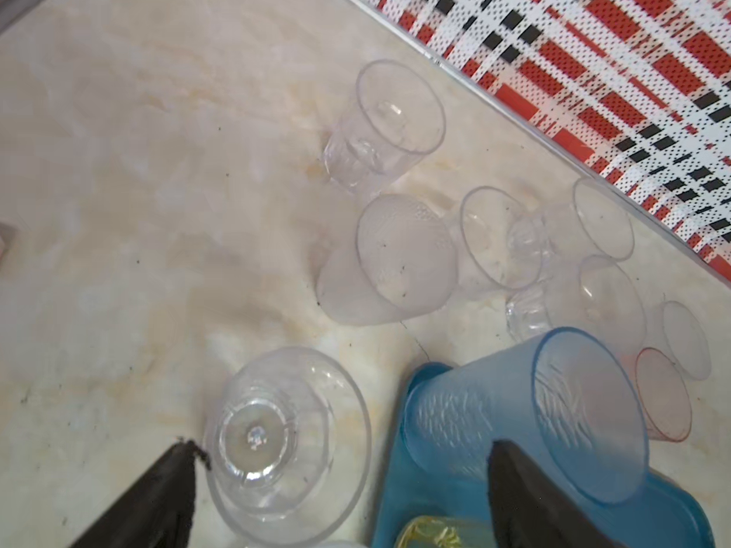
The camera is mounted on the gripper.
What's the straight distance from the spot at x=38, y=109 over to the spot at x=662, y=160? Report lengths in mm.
764 mm

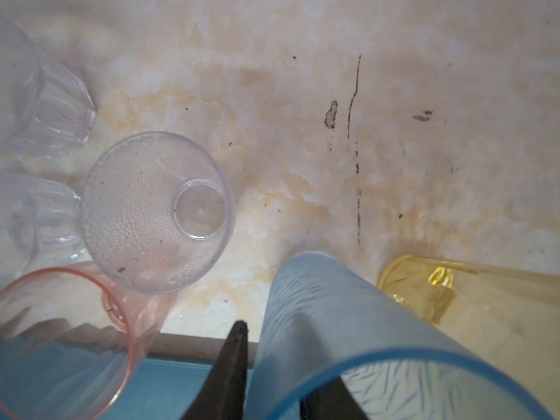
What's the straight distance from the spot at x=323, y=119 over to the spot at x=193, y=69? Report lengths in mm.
117 mm

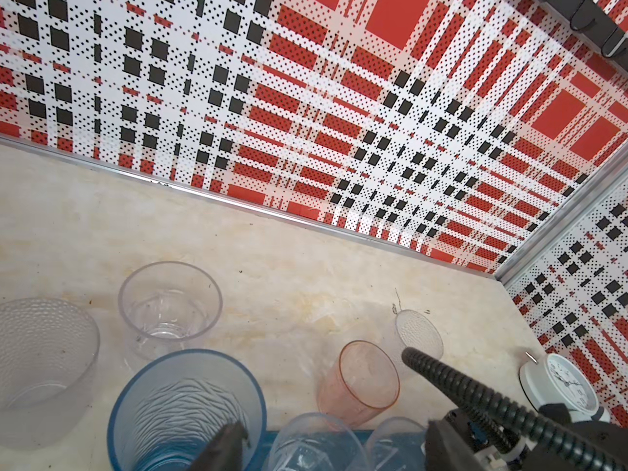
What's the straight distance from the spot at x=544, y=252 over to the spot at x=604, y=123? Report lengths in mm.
290 mm

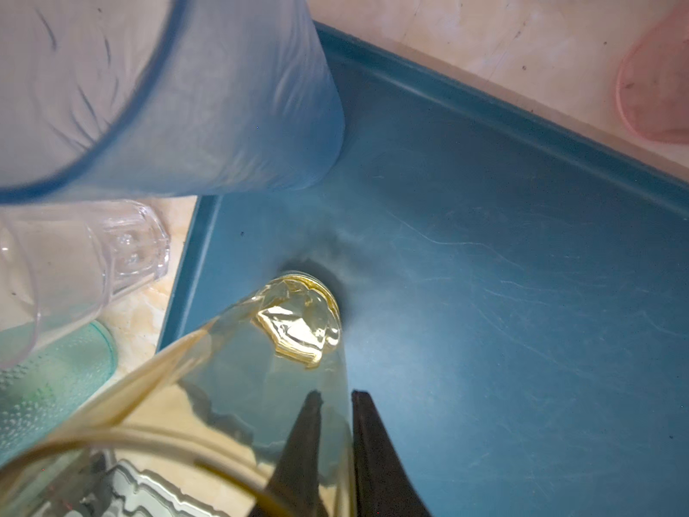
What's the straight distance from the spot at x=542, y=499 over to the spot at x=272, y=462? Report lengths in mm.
200 mm

